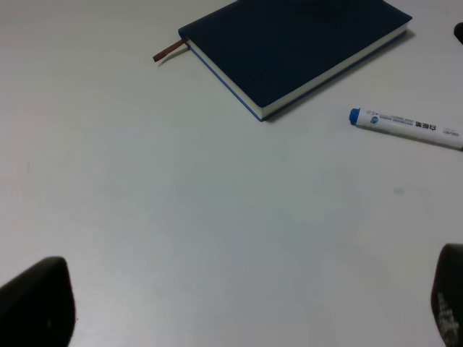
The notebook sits 0.39 m from the gripper's fingertips.
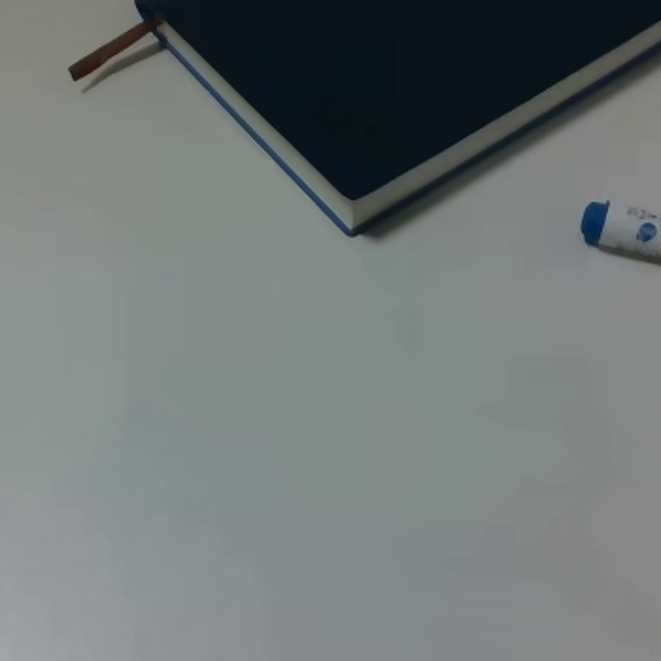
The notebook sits 0.39 m from the gripper's fingertips.
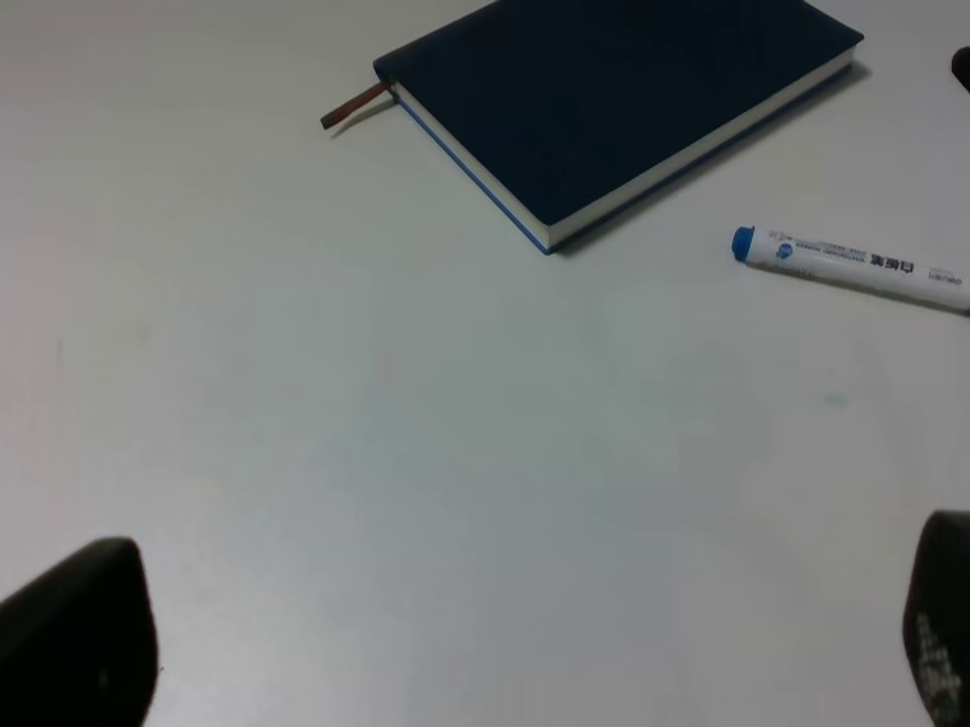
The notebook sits 0.39 m from the gripper's fingertips.
